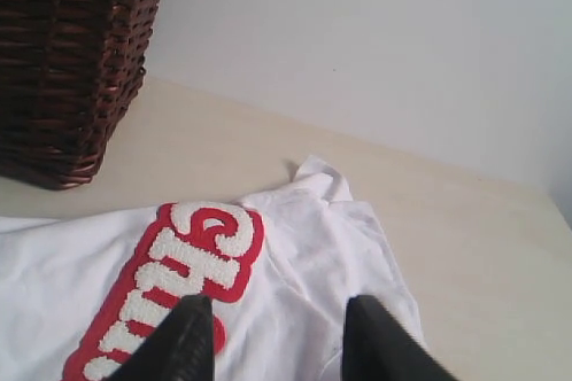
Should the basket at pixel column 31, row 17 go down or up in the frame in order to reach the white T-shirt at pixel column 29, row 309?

Down

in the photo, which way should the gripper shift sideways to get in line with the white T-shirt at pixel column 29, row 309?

Left

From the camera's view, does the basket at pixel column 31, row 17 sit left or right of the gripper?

Left

